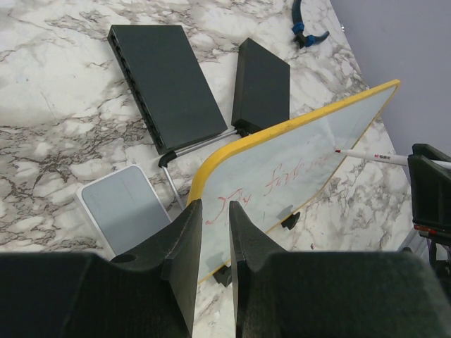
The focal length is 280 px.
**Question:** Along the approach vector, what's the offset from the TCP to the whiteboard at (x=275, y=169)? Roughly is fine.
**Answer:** 2 inches

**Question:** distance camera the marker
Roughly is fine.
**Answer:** 11 inches

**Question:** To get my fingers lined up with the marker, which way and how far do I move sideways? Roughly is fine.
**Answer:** right: 7 inches

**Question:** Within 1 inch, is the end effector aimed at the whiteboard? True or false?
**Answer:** false

